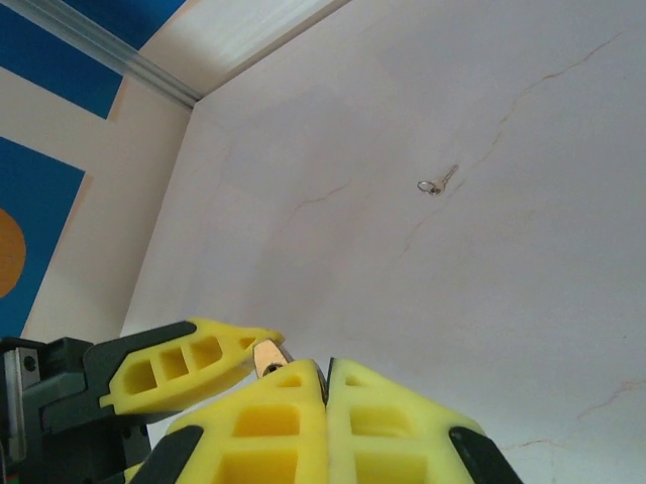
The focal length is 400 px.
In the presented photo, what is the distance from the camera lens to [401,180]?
35.0cm

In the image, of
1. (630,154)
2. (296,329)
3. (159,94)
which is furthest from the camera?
(159,94)

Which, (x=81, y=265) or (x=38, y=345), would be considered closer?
(x=38, y=345)

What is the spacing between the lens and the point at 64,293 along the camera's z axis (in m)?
0.655

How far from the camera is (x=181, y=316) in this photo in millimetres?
543

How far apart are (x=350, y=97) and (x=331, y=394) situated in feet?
1.368

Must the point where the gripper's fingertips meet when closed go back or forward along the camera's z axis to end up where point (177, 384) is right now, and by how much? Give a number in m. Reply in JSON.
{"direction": "forward", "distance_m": 0.047}

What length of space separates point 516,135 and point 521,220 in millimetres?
68

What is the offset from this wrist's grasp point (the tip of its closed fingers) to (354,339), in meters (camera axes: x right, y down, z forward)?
(0.026, 0.046, 0.232)

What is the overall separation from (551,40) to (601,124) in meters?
0.088

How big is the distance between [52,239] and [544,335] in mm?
715

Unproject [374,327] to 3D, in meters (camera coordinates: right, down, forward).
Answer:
(0.043, 0.068, 0.316)

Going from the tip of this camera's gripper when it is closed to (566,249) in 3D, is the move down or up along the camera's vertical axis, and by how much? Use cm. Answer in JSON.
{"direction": "up", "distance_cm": 2.9}

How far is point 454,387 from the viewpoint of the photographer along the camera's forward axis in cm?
25.6

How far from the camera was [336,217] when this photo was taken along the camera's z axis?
0.392 metres

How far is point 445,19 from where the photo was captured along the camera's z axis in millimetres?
380

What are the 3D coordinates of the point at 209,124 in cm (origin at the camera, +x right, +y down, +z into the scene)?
(-20.1, -21.2, 71.4)

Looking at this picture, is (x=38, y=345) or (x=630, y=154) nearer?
(x=38, y=345)

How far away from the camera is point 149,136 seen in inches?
30.66

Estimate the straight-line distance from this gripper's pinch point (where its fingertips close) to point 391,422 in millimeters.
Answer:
25

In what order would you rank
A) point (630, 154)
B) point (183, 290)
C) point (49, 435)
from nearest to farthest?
1. point (49, 435)
2. point (630, 154)
3. point (183, 290)

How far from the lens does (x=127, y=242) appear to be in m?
0.731

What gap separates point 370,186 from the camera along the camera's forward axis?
0.374 meters

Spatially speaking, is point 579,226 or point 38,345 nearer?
point 38,345

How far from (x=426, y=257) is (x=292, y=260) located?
0.158m

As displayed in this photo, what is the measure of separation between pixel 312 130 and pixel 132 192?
0.440 meters

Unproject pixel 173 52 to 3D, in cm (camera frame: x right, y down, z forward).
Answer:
(-27.2, -34.8, 72.3)
